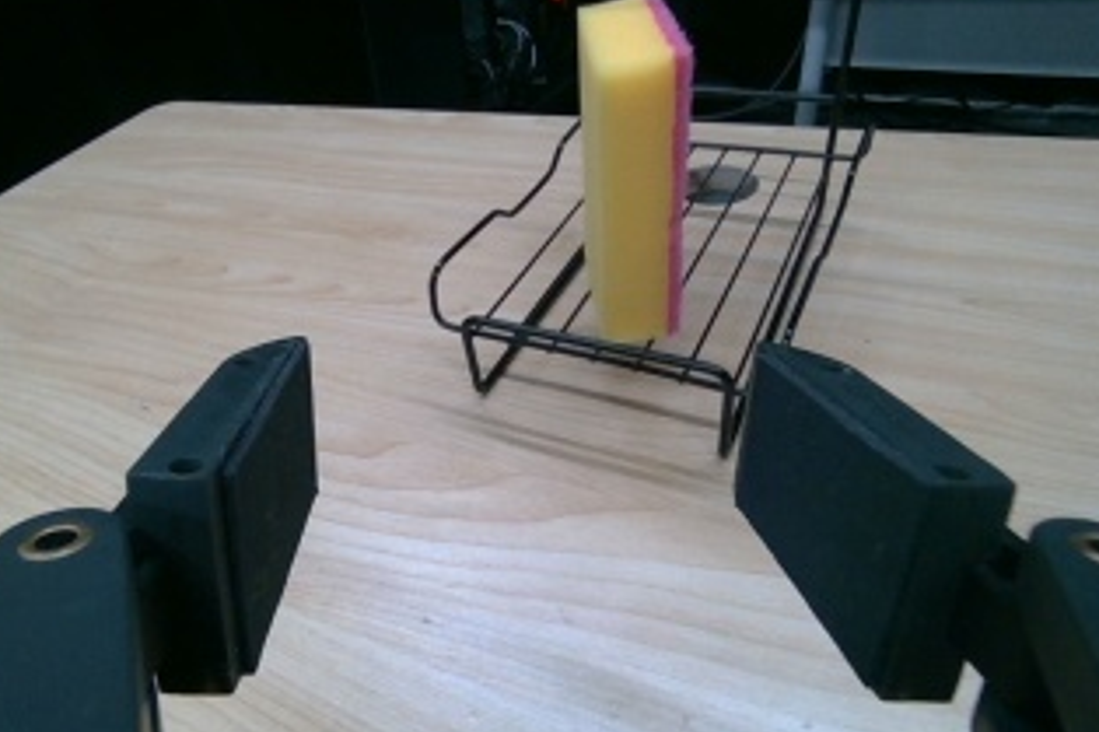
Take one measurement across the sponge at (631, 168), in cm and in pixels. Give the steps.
Real span ≈ 3.3 cm
Opposite edges: (586, 168), (684, 168)
Span in the image = 684 − 586 = 98 px
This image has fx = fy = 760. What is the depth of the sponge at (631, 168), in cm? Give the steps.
Depth = focal length × real span ÷ span in the image = 760 × 3.3 ÷ 98 = 25.6 cm
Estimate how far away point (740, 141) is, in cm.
48.4
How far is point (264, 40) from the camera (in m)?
1.525
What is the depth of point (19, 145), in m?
1.141
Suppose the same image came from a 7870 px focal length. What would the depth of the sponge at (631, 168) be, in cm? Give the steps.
Depth = focal length × real span ÷ span in the image = 7870 × 3.3 ÷ 98 = 265.0 cm
